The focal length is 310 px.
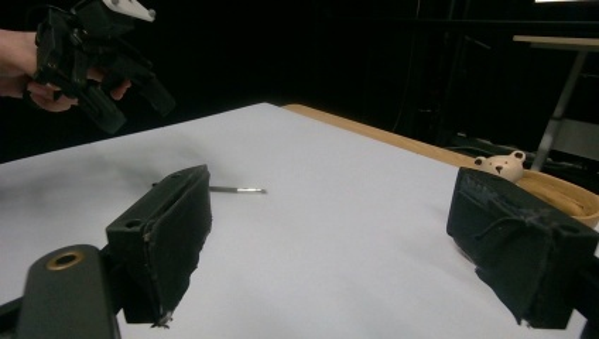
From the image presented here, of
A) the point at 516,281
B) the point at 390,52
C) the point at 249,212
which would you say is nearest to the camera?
the point at 516,281

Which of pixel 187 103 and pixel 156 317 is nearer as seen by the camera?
pixel 156 317

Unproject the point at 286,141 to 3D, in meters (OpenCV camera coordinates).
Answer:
(-0.022, -0.047, 0.530)

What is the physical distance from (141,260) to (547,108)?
7.467ft

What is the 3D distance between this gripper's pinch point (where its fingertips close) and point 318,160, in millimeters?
356

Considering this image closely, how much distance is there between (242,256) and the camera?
0.288m

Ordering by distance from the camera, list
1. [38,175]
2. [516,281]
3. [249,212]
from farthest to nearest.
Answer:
[38,175] → [249,212] → [516,281]

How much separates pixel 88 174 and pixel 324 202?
1.104ft

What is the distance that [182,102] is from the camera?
3.750ft

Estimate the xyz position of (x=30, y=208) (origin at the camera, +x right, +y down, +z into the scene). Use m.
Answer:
(-0.317, 0.046, 0.359)

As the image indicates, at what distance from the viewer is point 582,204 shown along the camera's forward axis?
24.5 centimetres

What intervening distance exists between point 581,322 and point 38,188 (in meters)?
0.579

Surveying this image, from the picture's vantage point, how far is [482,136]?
2.062 meters

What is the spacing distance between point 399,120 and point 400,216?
1.351 metres

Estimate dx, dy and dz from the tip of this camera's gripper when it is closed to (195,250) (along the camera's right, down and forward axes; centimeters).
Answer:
(-3.8, 1.7, -2.6)

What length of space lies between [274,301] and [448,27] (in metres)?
1.099

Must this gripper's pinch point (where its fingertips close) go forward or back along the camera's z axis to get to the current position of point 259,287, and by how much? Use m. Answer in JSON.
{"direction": "forward", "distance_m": 0.143}

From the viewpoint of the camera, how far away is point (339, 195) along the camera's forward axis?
38.0 centimetres

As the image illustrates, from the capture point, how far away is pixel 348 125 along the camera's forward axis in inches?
26.17

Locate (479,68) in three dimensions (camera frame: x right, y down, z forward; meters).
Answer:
(1.127, -0.629, 1.904)

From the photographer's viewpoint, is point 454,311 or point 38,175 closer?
point 454,311

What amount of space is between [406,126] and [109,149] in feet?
4.766

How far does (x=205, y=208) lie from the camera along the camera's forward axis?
0.307ft

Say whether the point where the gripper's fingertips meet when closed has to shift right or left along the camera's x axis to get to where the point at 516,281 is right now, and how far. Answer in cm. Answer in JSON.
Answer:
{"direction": "right", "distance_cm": 3.9}

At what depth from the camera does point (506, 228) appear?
0.068 metres

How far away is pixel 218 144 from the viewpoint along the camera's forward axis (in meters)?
0.519

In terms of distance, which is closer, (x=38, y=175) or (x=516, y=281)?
(x=516, y=281)
